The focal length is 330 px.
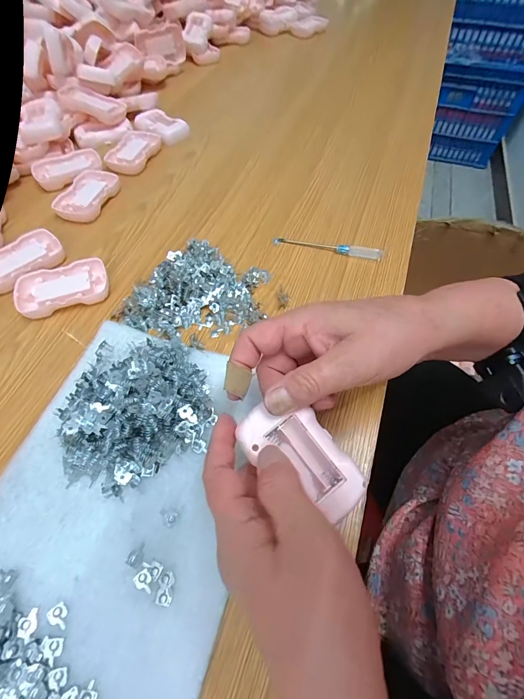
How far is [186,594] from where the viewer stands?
0.209m

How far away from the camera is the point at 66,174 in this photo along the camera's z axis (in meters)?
0.453

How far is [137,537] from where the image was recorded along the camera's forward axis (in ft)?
0.745

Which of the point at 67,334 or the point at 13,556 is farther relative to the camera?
the point at 67,334

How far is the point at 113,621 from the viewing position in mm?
202

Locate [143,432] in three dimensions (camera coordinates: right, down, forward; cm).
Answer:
(-8.8, 6.1, 24.3)

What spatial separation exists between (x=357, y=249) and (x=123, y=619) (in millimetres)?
388

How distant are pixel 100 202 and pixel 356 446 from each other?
1.361 ft

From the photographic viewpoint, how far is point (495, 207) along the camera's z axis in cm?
177.2

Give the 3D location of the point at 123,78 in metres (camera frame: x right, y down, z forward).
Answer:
(-0.240, -0.471, 0.571)

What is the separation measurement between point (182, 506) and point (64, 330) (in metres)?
0.212

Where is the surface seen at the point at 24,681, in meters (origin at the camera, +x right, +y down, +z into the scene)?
(-0.135, 0.189, 0.187)

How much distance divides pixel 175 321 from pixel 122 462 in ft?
0.458

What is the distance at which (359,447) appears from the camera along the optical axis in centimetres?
26.8

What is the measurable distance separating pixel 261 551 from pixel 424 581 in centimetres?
18.7

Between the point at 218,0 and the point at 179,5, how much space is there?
11.6 centimetres

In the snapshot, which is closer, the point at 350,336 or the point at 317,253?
the point at 350,336

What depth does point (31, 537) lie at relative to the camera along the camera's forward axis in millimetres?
227

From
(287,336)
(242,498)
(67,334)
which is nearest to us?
(242,498)

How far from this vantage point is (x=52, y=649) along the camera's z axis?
19.5cm

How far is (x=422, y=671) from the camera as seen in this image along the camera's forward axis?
235mm

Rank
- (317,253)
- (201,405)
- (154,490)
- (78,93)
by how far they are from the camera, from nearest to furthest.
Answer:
(154,490)
(201,405)
(317,253)
(78,93)
